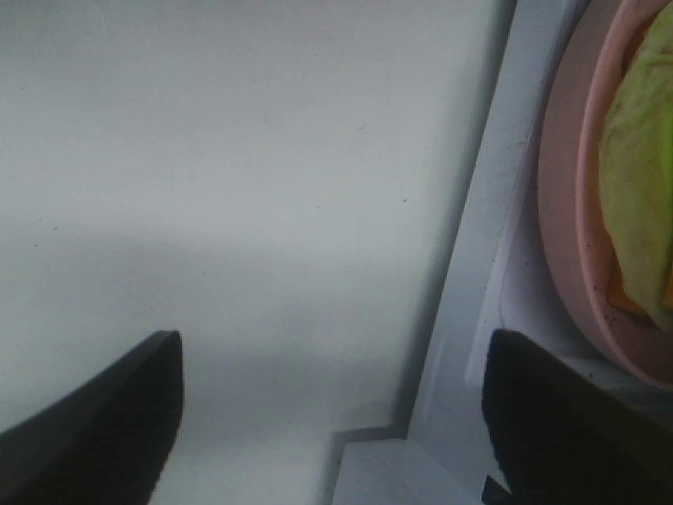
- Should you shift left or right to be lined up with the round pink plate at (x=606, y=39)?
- Right
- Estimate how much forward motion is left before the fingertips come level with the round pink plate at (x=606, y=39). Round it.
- 4 in
